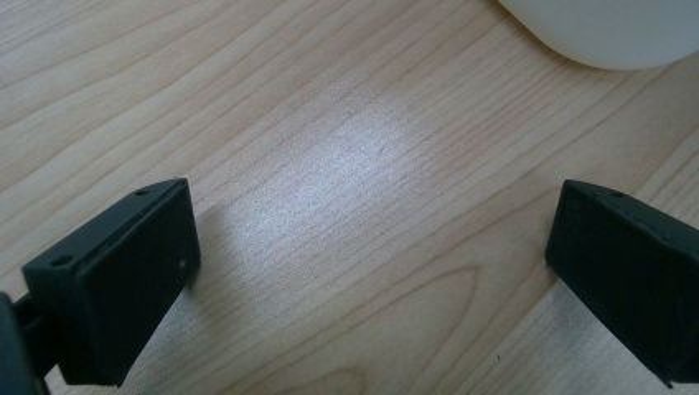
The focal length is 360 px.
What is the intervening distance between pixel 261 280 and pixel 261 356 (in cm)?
1.9

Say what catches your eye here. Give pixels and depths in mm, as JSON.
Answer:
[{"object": "bin", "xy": [610, 33], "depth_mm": 120}]

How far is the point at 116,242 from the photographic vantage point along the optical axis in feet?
0.201

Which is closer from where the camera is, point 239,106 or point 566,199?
point 566,199

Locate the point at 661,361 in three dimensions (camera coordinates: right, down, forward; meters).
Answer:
(0.053, 0.028, 0.061)

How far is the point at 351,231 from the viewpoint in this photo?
0.330 feet

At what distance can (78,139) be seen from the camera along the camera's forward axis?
0.349ft

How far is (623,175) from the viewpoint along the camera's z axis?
0.349ft

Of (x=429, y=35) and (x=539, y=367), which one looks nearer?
(x=539, y=367)

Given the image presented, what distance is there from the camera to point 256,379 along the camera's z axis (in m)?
0.090

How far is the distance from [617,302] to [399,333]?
1.91 inches

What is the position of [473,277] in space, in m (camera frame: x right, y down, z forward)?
(0.034, 0.022, 0.098)

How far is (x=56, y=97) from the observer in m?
0.110

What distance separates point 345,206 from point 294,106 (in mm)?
36

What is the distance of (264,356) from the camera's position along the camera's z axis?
0.091 meters

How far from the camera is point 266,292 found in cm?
9.6

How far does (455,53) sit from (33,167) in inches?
5.26
